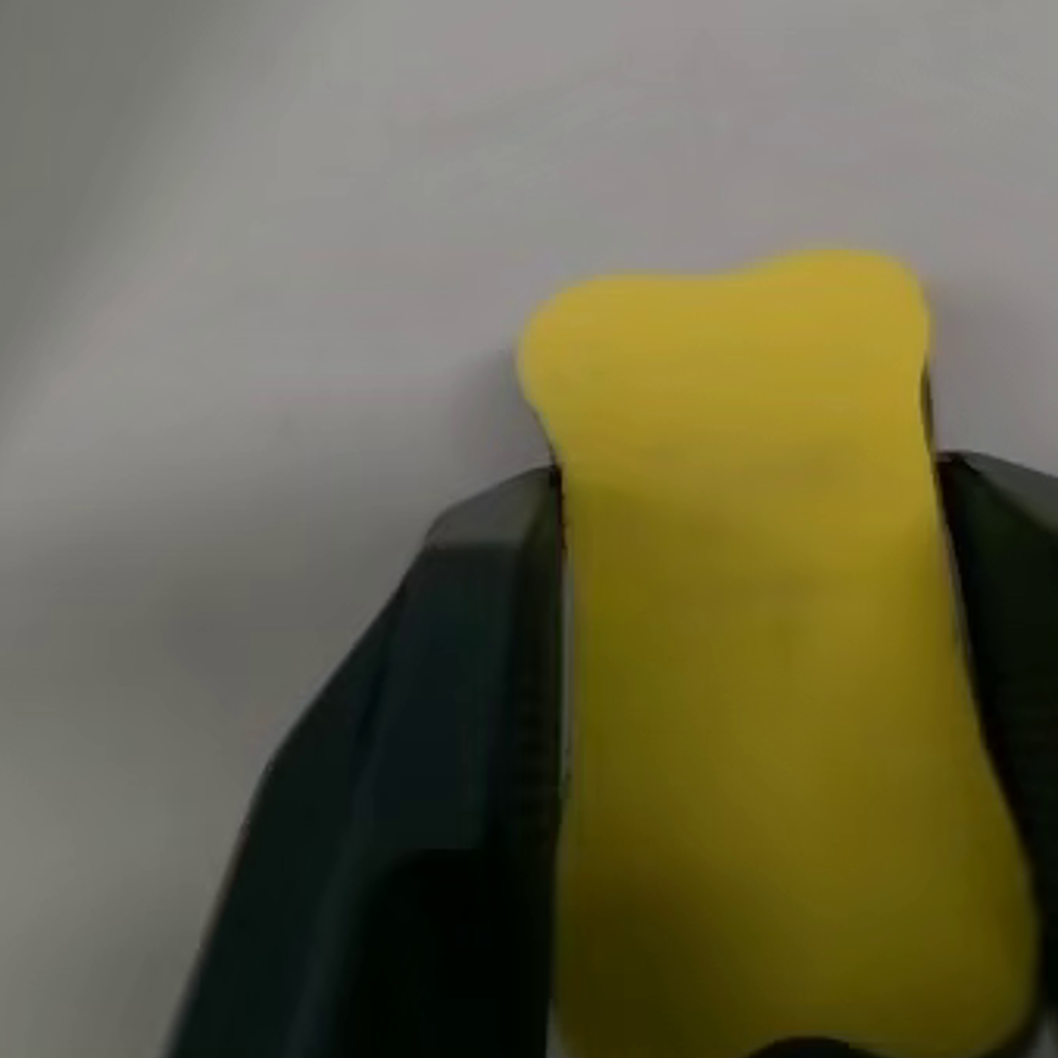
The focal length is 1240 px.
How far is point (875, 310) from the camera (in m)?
0.110
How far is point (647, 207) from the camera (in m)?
0.145
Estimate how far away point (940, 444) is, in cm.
12.4
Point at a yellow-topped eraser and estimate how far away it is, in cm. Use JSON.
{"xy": [791, 866], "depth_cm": 8.3}
